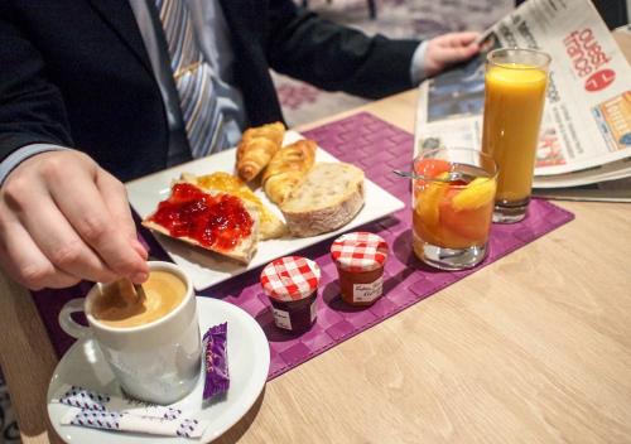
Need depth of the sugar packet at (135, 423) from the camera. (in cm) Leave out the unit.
52.6
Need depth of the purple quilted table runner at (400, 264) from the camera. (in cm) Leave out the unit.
65.0
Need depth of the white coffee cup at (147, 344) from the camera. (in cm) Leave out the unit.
51.9
